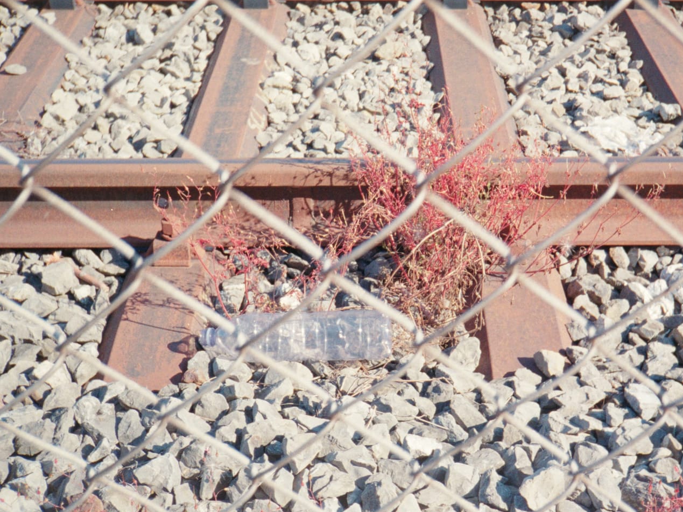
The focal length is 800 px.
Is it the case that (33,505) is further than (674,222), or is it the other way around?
(674,222)

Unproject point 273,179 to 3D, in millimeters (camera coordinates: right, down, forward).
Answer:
(-266, -300, 3187)

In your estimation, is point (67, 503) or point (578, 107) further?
point (578, 107)

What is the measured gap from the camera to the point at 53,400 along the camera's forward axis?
260 cm

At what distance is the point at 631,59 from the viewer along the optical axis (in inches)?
177

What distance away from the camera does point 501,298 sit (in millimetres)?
2894

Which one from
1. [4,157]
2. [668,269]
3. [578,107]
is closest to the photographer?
[4,157]

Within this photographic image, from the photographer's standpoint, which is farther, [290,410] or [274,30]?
[274,30]

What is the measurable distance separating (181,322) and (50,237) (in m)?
0.78

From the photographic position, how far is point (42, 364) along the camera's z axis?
2.80m

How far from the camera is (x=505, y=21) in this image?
496 cm

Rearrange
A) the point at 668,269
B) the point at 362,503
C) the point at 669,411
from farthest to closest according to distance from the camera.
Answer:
the point at 668,269, the point at 362,503, the point at 669,411

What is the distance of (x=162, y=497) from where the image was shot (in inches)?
86.3

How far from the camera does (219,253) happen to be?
128 inches

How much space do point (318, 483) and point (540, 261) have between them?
1299 millimetres

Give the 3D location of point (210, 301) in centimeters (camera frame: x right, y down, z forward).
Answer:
(-48, 17, 303)

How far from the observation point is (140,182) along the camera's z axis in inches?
127

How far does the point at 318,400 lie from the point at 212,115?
76.5 inches

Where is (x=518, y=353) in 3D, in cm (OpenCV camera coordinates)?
(61, 33, 270)

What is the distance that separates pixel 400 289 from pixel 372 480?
961 mm

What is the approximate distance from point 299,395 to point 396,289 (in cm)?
64

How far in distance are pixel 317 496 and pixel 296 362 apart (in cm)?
65

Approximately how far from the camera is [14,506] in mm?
2194
